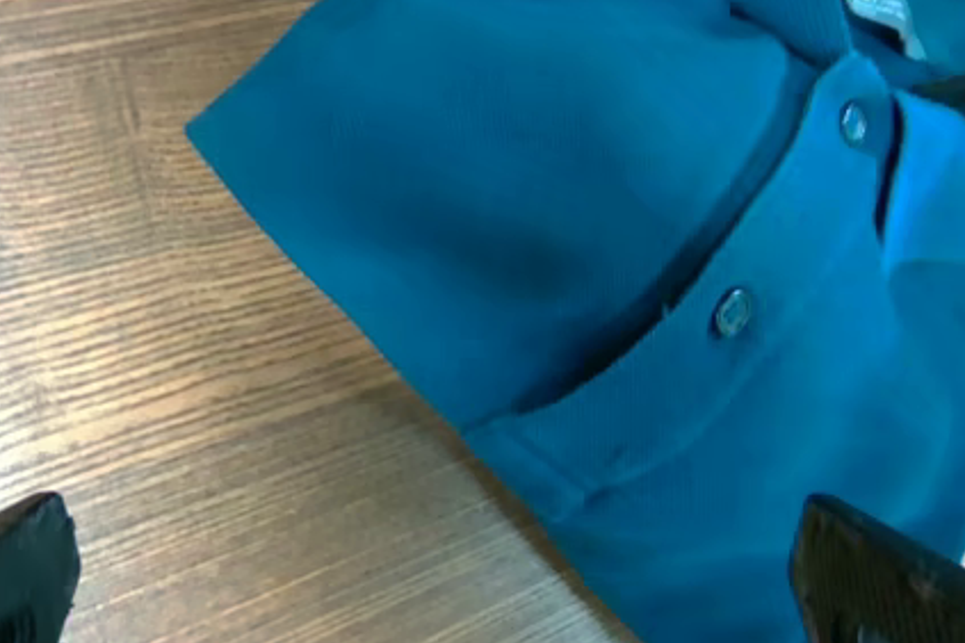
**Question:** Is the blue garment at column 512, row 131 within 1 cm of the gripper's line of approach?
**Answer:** no

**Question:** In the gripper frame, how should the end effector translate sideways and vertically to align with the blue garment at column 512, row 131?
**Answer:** right 18 mm / up 22 mm

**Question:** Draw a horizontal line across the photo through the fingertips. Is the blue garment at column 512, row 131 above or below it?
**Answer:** above

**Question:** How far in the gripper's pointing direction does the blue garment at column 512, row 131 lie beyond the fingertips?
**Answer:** 107 mm

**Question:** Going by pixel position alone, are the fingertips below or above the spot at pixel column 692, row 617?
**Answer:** above

